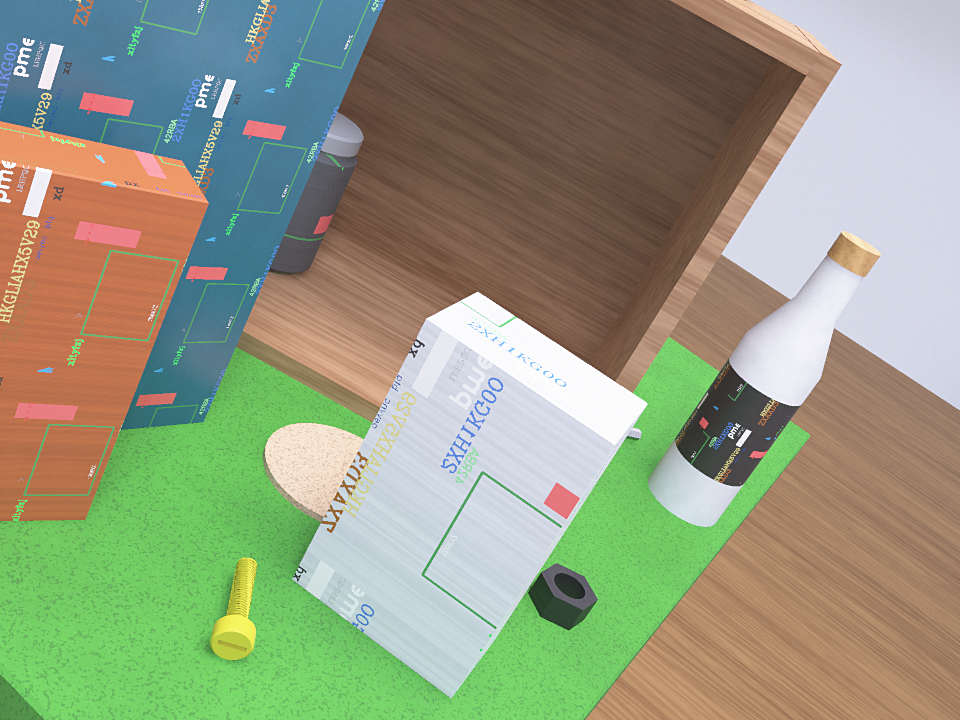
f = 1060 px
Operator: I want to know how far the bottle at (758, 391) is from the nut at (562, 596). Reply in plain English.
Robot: Just about 22.8 cm.
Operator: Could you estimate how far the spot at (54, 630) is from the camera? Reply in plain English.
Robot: The spot at (54, 630) sits about 44.2 cm away.
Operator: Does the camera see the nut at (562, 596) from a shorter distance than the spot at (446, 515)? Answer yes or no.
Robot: No
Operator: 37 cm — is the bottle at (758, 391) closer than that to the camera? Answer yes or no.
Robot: No
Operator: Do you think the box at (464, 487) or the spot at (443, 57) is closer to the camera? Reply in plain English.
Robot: It looks like the box at (464, 487) is nearer.
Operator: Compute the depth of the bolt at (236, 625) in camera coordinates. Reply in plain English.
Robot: 46.4 cm from the camera.
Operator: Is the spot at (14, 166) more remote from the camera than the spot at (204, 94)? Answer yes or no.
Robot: No
